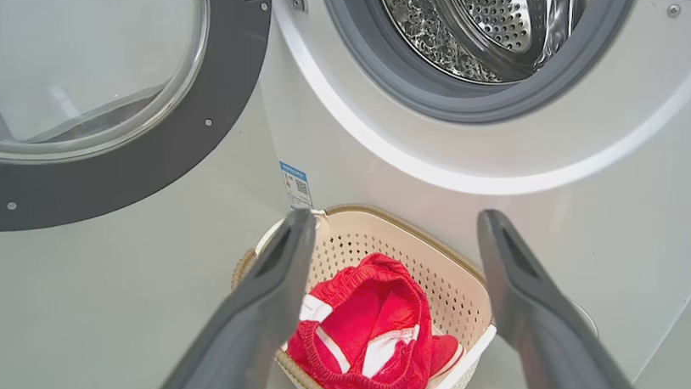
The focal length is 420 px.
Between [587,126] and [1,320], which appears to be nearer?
[587,126]

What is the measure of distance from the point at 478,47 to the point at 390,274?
18.12 inches

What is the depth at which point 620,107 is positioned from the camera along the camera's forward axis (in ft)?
1.04

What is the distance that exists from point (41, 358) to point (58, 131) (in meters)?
0.38

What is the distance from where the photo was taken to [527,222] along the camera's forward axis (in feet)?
1.37

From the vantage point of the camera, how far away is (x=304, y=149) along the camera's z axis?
2.044 feet

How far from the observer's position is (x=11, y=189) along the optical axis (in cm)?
40.3

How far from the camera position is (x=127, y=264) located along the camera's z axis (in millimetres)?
735

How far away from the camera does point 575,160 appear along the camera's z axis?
0.36 metres

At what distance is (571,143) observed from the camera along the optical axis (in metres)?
0.36

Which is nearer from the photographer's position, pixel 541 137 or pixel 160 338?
pixel 541 137

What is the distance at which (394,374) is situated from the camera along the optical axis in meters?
0.43

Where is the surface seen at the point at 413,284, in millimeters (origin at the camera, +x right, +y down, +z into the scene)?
(79, 103, 484)

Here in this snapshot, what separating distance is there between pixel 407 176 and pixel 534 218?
0.15m

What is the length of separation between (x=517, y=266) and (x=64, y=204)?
47.2 cm

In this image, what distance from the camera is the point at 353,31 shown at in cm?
47.0

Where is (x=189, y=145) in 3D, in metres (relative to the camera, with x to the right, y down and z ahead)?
(-0.173, -0.055, 0.481)

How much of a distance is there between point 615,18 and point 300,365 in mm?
411

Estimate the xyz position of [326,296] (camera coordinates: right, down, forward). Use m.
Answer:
(-0.019, 0.108, 0.448)

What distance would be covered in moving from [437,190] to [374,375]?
209 millimetres

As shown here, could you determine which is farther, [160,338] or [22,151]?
[160,338]
